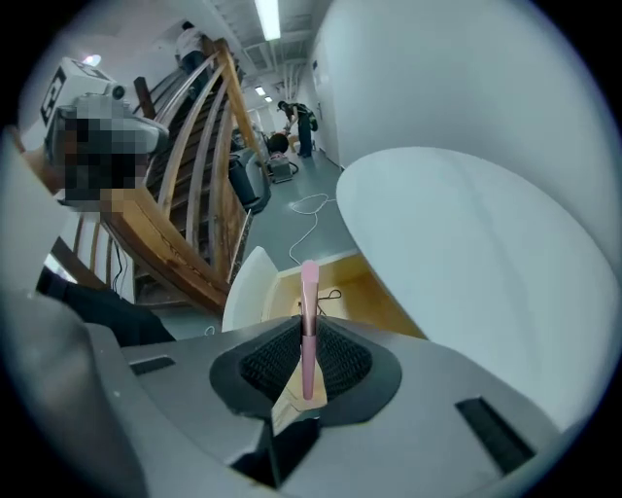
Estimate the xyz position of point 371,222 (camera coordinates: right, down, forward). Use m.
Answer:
(0.061, -0.025, 0.140)

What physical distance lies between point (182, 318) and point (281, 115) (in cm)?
471.3

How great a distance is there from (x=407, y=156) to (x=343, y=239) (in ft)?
3.13

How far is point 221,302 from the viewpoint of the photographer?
25.53 inches

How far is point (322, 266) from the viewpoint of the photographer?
11.14 inches

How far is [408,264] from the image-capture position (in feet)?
0.33

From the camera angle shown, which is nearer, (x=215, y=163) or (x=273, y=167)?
(x=215, y=163)

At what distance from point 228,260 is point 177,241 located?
61.9cm

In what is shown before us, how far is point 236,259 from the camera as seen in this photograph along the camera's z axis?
1.17 m

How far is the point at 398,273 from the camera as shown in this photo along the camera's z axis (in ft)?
0.32

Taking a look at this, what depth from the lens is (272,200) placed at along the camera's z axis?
193.8 centimetres

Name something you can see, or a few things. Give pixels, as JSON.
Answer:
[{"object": "slim pink stick", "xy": [308, 311]}]

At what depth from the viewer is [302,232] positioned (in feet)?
4.47

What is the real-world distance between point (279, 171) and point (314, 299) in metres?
2.51

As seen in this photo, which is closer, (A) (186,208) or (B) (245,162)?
(A) (186,208)

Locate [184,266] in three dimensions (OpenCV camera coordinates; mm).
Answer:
(-506, 77, 473)

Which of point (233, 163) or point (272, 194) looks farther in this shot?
point (272, 194)

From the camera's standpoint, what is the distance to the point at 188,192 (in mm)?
1074
